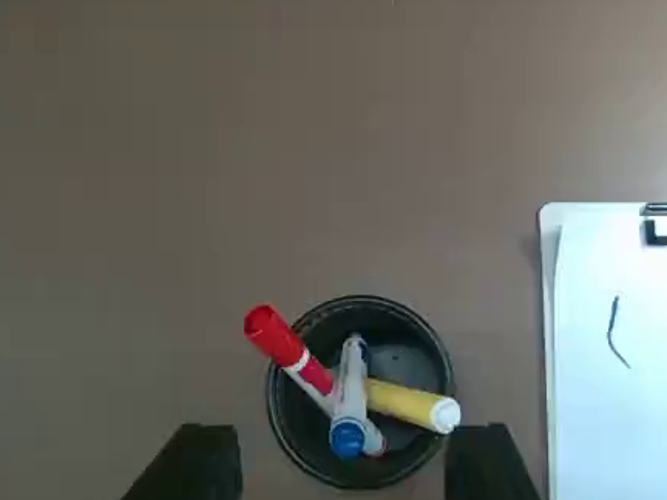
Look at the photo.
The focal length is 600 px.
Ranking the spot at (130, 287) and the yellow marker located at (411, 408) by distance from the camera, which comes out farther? spot at (130, 287)
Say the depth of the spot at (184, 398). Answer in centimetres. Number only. 39.4
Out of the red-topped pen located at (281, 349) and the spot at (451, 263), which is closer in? red-topped pen located at (281, 349)
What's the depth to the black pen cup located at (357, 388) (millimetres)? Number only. 285
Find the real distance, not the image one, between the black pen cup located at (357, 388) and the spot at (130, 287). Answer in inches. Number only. 8.1
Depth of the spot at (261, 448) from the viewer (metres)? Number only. 0.378
